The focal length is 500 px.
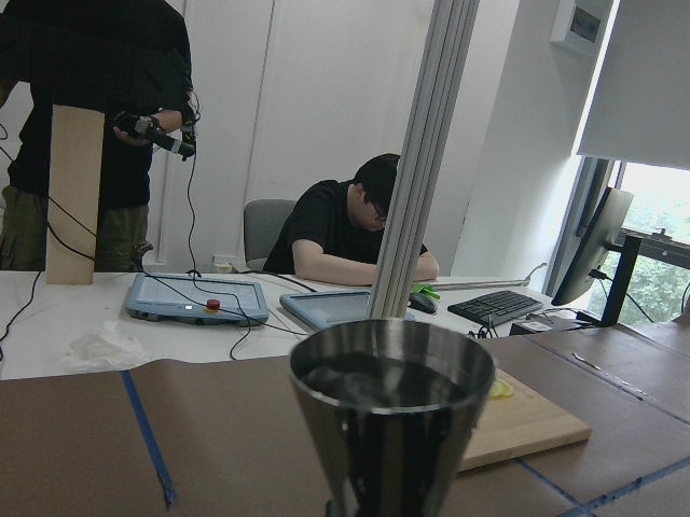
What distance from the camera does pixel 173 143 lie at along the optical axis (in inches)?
49.46

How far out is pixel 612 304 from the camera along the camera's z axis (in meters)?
1.40

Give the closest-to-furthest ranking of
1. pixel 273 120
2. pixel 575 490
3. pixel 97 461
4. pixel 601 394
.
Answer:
pixel 97 461 < pixel 575 490 < pixel 601 394 < pixel 273 120

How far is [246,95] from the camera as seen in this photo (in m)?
2.54

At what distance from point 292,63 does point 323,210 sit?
4.321ft

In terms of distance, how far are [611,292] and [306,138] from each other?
1862 millimetres

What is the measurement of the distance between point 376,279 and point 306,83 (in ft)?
7.03

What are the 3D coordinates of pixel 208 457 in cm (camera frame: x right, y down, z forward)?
(-14.1, 20.2, 51.6)

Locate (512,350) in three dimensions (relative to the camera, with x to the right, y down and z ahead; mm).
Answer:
(329, 176, 987)

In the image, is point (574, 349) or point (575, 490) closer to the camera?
point (575, 490)

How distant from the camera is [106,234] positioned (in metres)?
1.49

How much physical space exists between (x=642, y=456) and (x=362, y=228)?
45.01 inches

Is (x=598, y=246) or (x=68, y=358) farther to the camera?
(x=598, y=246)

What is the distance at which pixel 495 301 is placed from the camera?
5.360 ft

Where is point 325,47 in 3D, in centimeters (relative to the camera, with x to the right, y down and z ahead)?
(-11.0, -114.6, 268.9)

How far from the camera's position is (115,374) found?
2.065 ft

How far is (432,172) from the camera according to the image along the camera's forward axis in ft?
2.55

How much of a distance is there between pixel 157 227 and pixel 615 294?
203.7 cm

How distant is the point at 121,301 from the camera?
43.41 inches

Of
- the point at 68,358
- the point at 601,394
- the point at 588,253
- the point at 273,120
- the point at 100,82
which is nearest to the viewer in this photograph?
the point at 68,358

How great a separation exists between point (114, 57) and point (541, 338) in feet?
3.57

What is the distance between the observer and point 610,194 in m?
1.18

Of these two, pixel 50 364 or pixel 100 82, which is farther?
pixel 100 82
